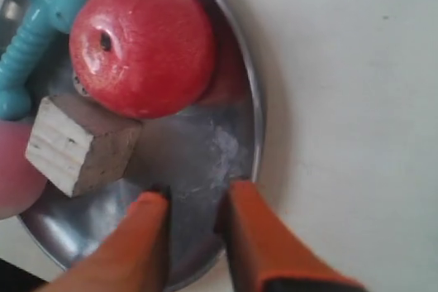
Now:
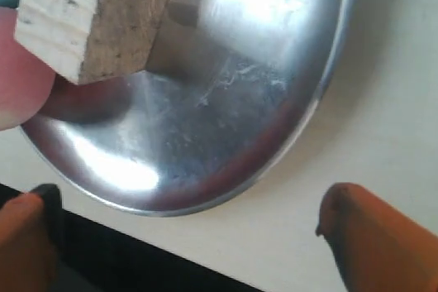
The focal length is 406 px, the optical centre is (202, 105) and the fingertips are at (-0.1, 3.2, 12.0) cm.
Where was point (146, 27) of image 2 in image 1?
[124, 151]
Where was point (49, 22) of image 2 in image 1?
[53, 150]
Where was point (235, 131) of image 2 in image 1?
[188, 233]
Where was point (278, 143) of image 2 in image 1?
[218, 245]
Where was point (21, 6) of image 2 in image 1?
[32, 135]
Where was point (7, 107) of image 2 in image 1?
[10, 202]
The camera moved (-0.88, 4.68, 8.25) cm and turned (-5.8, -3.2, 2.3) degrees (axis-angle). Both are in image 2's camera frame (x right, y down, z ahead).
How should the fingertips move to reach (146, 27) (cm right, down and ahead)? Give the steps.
In image 1: (124, 151)
Lens distortion: small
Without the rotation = (124, 151) rotated by (5.8, 3.2, -2.3) degrees = (149, 112)
Shift in y = 112 - 27 = 85 px
Pixels from centre = 112 - 105 = 7 px
Depth = (focal length · move down - pixels from centre · move ahead) / shift = (406 · 4.68 - 7 · 8.25) / 85 = (1900.08 - 57.75) / 85 = 1842.33 / 85 = 21.7 cm
Right of the camera = (x - centre x) · depth / focal length = (146 - 202) · 21.7 / 406 = -3.0 cm
Down from the camera = (y - centre y) · depth / focal length = (27 - 105) · 21.7 / 406 = -4.2 cm
From the fingertips = (right, down, depth) - fingertips = (-3.0, -4.2, 21.7) - (-0.1, 3.2, 12.0) = (-2.9, -7.4, 9.7) cm
If I closed now, would that point be between the fingertips? no
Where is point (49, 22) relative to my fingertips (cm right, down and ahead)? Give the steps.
In image 1: (53, 150)
Lens distortion: small
Without the rotation = (53, 150) rotated by (5.8, 3.2, -2.3) degrees = (80, 114)
Shift in y = 114 - 22 = 92 px
Pixels from centre = 114 - 105 = 9 px
Depth = (focal length · move down - pixels from centre · move ahead) / shift = (406 · 4.68 - 9 · 8.25) / 92 = (1900.08 - 74.25) / 92 = 1825.83 / 92 = 19.8 cm
Right of the camera = (x - centre x) · depth / focal length = (49 - 202) · 19.8 / 406 = -7.5 cm
Down from the camera = (y - centre y) · depth / focal length = (22 - 105) · 19.8 / 406 = -4.0 cm
From the fingertips = (right, down, depth) - fingertips = (-7.5, -4.0, 19.8) - (-0.1, 3.2, 12.0) = (-7.4, -7.2, 7.8) cm
If I closed now, would that point be between the fingertips? no
